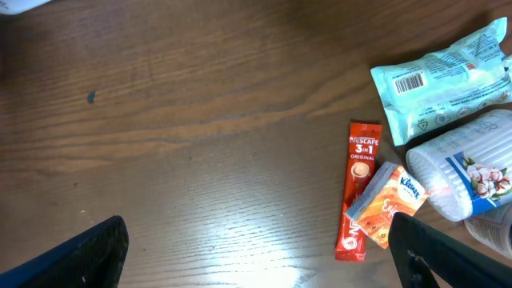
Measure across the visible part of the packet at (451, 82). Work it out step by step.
Physical size ≈ 6.9 cm
Edge pixels: (439, 51), (464, 115)
Apparent size = √((464 − 439)² + (115 − 51)²) = 69 px
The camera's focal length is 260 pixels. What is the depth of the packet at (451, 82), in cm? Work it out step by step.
Depth = focal length × physical size ÷ apparent size = 260 × 6.9 ÷ 69 = 26.0 cm
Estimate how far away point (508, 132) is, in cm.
21.5
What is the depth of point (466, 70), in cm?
24.7
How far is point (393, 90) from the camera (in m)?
0.264
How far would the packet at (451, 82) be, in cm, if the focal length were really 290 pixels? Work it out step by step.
Depth = focal length × physical size ÷ apparent size = 290 × 6.9 ÷ 69 = 29.0 cm
